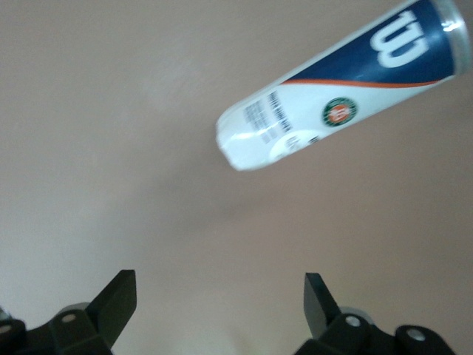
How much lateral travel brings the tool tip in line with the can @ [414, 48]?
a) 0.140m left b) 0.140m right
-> b
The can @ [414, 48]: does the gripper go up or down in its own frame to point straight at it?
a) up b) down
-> a
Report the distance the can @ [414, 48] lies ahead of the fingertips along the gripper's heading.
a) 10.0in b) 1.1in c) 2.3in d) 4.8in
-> c
